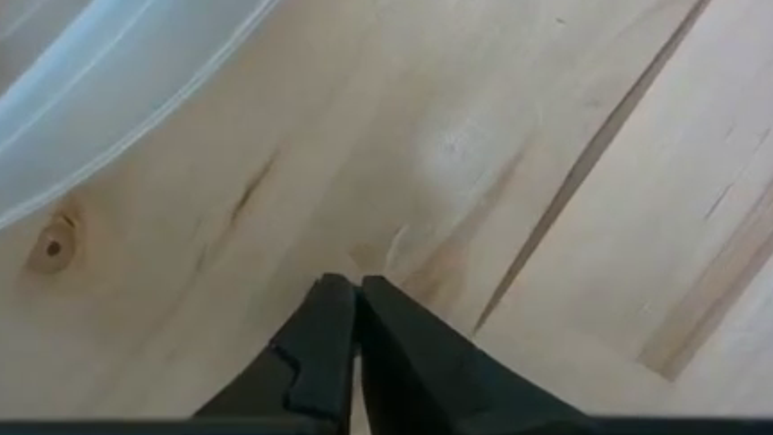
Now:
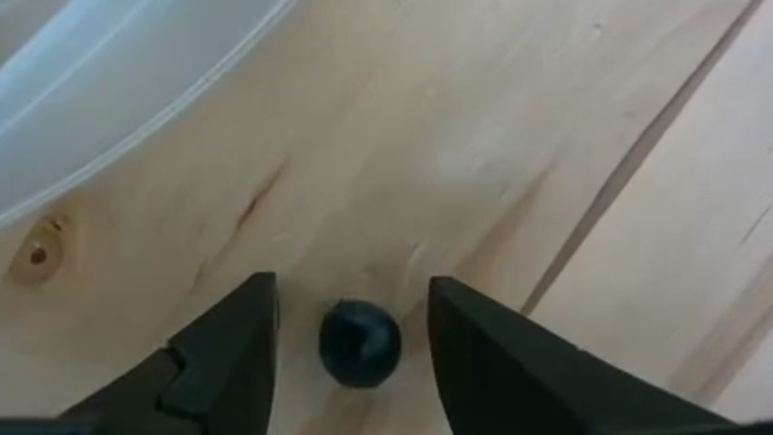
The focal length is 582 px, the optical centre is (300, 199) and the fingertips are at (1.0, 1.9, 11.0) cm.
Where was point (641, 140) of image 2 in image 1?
[605, 126]
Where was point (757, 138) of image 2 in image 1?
[716, 122]
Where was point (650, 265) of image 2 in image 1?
[618, 243]
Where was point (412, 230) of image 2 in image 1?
[394, 215]
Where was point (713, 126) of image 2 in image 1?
[673, 111]
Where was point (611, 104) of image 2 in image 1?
[576, 94]
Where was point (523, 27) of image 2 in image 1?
[490, 25]
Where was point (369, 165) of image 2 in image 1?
[353, 155]
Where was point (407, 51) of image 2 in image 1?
[382, 50]
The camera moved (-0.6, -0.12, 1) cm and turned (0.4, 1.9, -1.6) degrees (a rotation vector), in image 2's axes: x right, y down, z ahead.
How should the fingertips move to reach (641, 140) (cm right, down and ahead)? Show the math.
Same point in image 1: (605, 126)
Lens distortion: small
Corrected for the turn = (605, 126) rotated by (-0.4, -1.9, 1.6) degrees = (582, 139)
Disparity in x = 582 − 641 = -59 px
Pixels from centre = 582 − 300 = 282 px
Depth = (focal length × move right − pixels from centre × move ahead) ÷ disparity = (582 × (-0.6) − 282 × 1) ÷ (-59) = (-349.2 − 282) ÷ (-59) = -631.2 ÷ (-59) = 10.7 cm
Right of the camera = (x − centre x) × depth ÷ focal length = (641 − 300) × 10.7 ÷ 582 = 6.3 cm
Down from the camera = (y − centre y) × depth ÷ focal length = (140 − 199) × 10.7 ÷ 582 = -1.1 cm
Offset = (right, down, depth) − fingertips = (6.3, -1.1, 10.7) − (1.0, 1.9, 11.0) = (5.3, -3.0, -0.3) cm
Between the fingers? no
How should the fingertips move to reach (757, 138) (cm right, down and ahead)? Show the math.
Same point in image 1: (716, 122)
Lens distortion: small
Corrected for the turn = (716, 122) rotated by (-0.4, -1.9, 1.6) degrees = (689, 139)
Disparity in x = 689 − 757 = -68 px
Pixels from centre = 689 − 300 = 389 px
Depth = (focal length × move right − pixels from centre × move ahead) ÷ disparity = (582 × (-0.6) − 389 × 1) ÷ (-68) = (-349.2 − 389) ÷ (-68) = -738.2 ÷ (-68) = 10.9 cm
Right of the camera ≈ 8.7 cm
Down from the camera ≈ -1.2 cm
Offset = (right, down, depth) − fingertips = (8.7, -1.2, 10.9) − (1.0, 1.9, 11.0) = (7.7, -3.1, -0.1) cm
Between the fingers? no
